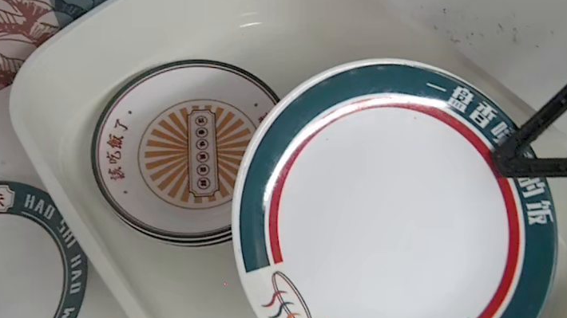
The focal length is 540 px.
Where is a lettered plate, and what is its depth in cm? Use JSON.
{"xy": [396, 250], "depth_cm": 31.2}
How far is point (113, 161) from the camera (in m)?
0.482
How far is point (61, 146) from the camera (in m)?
0.496
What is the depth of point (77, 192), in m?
0.467
